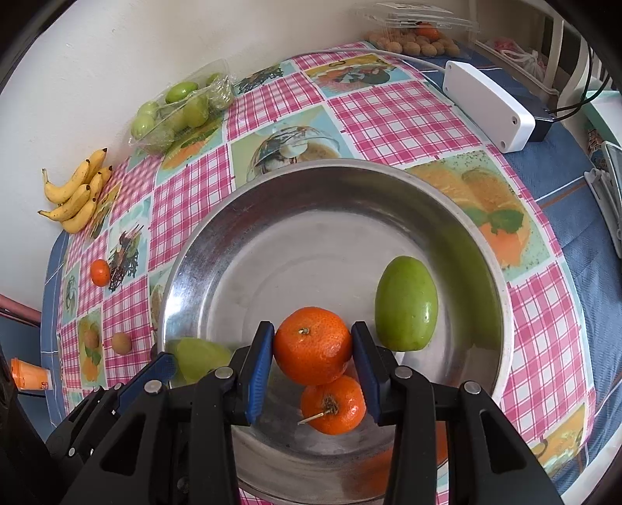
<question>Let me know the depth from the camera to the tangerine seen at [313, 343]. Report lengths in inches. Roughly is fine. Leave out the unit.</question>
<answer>4</answer>
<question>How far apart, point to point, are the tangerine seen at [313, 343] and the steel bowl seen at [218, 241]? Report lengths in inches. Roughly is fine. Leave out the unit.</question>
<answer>5</answer>
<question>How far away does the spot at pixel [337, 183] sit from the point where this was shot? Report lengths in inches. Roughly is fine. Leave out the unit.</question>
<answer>6</answer>
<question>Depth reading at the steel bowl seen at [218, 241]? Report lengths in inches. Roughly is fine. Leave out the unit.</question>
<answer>7</answer>
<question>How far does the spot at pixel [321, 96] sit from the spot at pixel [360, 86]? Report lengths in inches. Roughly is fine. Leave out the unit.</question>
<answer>2</answer>
